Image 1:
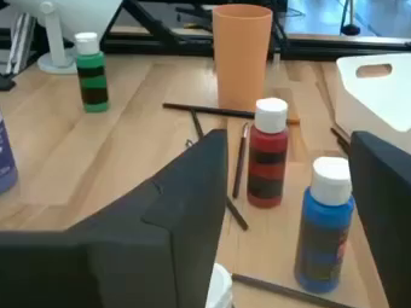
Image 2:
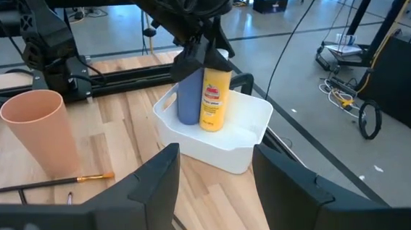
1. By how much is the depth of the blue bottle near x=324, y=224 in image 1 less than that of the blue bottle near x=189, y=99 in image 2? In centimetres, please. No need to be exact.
19cm
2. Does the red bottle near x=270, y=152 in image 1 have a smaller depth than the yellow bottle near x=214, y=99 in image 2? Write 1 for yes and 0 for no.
1
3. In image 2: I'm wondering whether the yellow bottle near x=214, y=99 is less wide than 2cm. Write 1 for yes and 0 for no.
0
